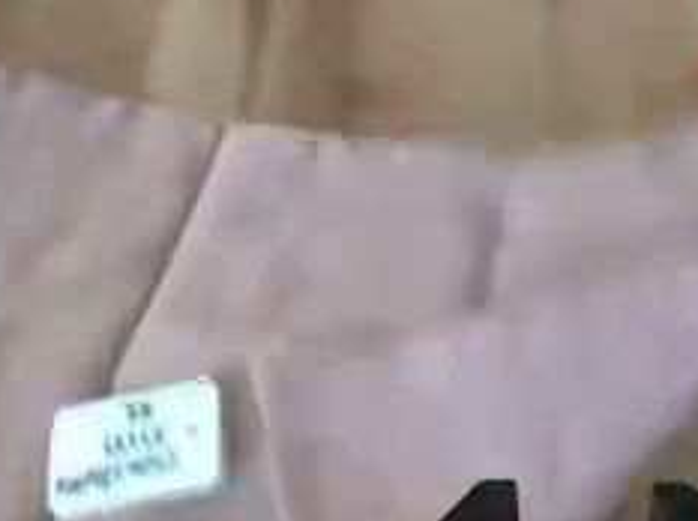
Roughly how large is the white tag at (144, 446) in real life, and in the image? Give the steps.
Physical size: about 4.8 cm
Edges: (48, 462), (219, 434)
Size in the image = sqrt((219 - 48)^2 + (462 - 434)^2) = 173 px
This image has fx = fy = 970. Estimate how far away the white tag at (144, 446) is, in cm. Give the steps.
Distance from the camera = focal length * physical size / size in the image = 970 * 4.8 / 173 = 26.9 cm
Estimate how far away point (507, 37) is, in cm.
45.5
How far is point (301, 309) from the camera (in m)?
0.329
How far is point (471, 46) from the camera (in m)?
0.443
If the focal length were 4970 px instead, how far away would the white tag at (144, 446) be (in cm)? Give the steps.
Distance from the camera = focal length * physical size / size in the image = 4970 * 4.8 / 173 = 137.9 cm
